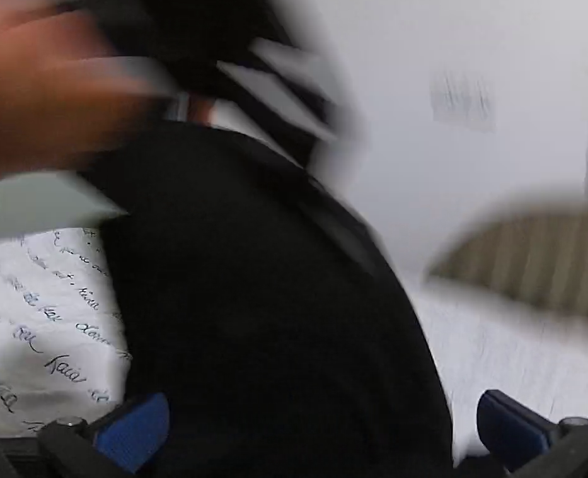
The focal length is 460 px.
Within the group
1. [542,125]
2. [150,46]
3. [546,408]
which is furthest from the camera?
[542,125]

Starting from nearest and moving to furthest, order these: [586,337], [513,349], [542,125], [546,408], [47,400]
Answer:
[47,400] → [546,408] → [513,349] → [586,337] → [542,125]

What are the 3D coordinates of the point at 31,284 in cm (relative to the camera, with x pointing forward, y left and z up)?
(45.4, 28.7, -4.3)

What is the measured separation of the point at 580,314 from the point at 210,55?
3.781ft

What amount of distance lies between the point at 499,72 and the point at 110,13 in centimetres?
122.7

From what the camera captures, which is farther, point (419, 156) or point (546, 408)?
point (419, 156)

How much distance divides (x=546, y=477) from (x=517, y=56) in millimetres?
1304

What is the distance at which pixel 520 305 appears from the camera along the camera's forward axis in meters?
1.066

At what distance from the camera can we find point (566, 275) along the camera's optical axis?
1021 millimetres

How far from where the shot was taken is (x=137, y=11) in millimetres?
139

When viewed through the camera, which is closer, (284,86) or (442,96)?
(284,86)

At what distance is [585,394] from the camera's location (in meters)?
0.440

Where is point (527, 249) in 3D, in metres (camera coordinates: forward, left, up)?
(1.063, -0.575, -0.018)

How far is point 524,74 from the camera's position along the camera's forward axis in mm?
1102

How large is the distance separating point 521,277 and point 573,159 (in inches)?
13.64

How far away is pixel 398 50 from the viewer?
1.231 metres

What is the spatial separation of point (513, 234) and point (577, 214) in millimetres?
178

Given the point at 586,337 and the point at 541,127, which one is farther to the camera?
the point at 541,127

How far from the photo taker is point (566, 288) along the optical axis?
102.0 cm

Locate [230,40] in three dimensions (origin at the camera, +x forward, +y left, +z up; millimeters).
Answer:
(151, 22, 69)

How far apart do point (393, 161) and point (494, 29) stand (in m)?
0.484

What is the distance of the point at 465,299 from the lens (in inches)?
31.52

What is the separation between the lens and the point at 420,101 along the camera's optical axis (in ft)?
3.975
